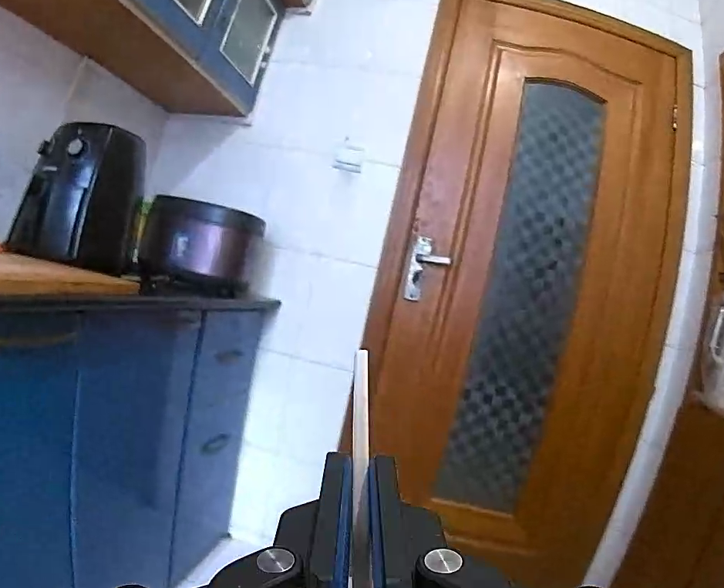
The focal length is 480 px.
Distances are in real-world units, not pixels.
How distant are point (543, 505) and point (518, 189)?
92.1 cm

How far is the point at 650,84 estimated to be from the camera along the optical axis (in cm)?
121.3

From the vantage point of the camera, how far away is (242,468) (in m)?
1.354

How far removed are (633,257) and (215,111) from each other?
131.3cm

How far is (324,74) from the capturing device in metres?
1.354

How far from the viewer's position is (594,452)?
1.212 meters

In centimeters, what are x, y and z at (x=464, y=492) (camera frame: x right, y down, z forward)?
(29.9, 56.8, 127.1)

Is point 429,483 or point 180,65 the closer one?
point 180,65

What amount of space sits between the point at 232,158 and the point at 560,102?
100.2cm

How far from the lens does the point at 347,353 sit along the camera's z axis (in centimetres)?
132.5

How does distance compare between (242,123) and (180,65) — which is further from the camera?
(242,123)

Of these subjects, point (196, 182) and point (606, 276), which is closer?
point (606, 276)

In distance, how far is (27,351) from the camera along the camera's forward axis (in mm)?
470

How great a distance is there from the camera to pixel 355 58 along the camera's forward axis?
1.344m

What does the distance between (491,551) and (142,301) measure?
1194 mm

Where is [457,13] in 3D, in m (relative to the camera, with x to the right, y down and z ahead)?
(0.296, -0.896, 1.301)

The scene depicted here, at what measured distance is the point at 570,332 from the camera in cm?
124.1

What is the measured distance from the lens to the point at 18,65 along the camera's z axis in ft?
2.494

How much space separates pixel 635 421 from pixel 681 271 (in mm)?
470

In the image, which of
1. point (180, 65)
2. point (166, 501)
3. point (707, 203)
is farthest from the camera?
point (707, 203)

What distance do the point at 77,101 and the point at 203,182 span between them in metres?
0.491

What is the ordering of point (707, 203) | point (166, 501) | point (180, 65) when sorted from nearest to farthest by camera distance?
point (166, 501) → point (180, 65) → point (707, 203)

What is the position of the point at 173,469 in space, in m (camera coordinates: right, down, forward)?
(-0.411, 0.371, 0.921)
